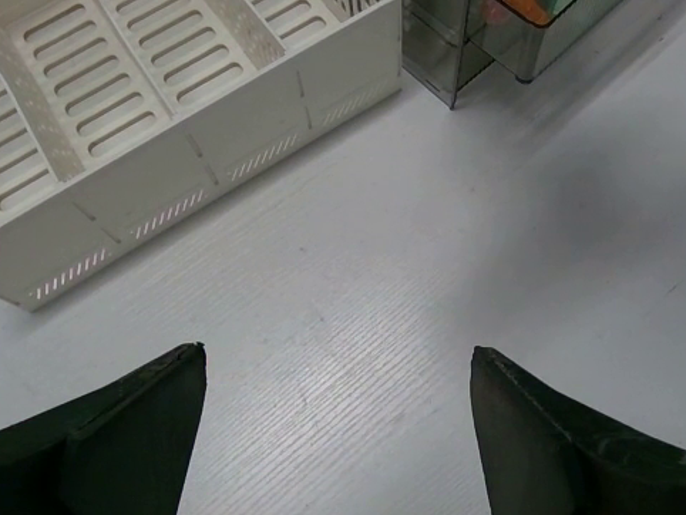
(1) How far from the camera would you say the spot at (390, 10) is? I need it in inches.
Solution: About 14.6 in.
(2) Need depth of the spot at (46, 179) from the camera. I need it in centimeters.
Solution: 43.9 cm or so.
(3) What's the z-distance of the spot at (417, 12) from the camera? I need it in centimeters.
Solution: Roughly 39.4 cm from the viewpoint.
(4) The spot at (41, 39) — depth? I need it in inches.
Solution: 19.4 in.
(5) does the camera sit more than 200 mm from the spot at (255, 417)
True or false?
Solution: true
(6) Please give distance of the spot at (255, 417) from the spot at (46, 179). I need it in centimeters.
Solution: I get 25.1 cm.
